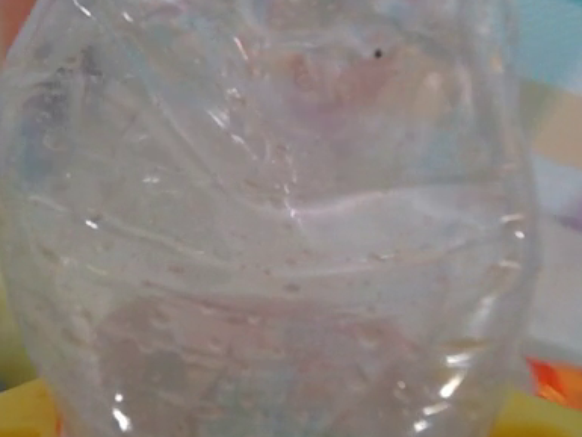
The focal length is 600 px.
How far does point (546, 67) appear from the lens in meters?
0.570

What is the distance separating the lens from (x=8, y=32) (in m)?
0.554

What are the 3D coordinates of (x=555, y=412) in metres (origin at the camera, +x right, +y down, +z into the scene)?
(0.032, 0.023, 0.076)

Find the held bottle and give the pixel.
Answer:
[260,227]

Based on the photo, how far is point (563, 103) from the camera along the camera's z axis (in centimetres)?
59.7

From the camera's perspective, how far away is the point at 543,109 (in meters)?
0.607

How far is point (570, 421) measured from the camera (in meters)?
0.074

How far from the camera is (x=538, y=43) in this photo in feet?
1.815

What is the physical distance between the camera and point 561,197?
68.9 cm

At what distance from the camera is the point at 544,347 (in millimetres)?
608
